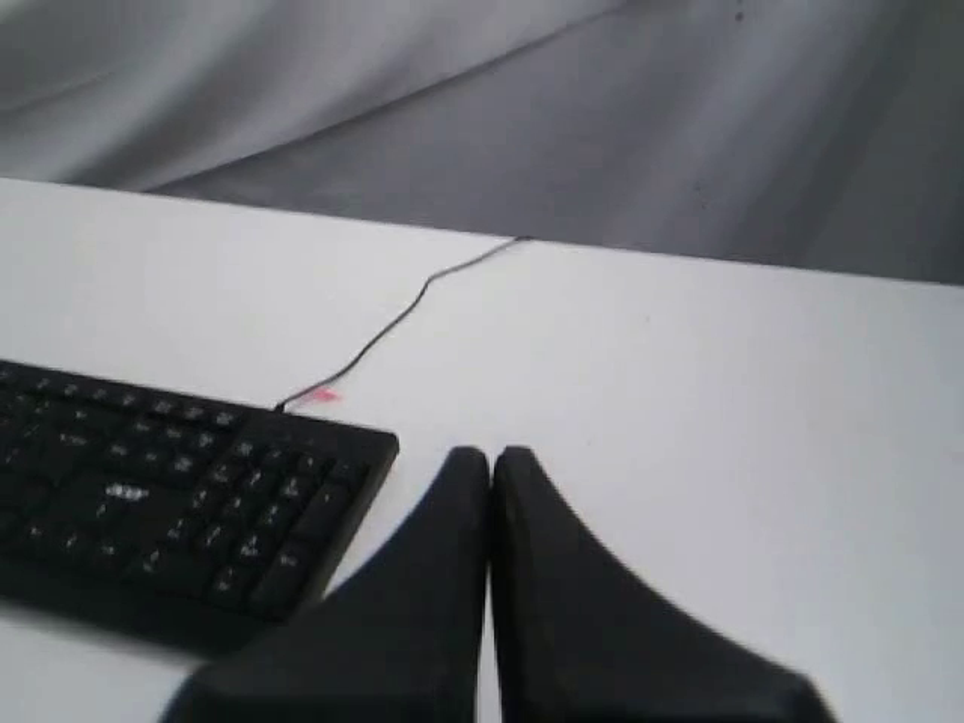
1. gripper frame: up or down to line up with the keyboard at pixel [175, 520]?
Move the gripper down.
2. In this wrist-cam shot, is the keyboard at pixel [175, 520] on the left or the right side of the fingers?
Looks like left.
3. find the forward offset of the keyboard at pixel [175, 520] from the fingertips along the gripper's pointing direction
Around 18.5 cm to go.
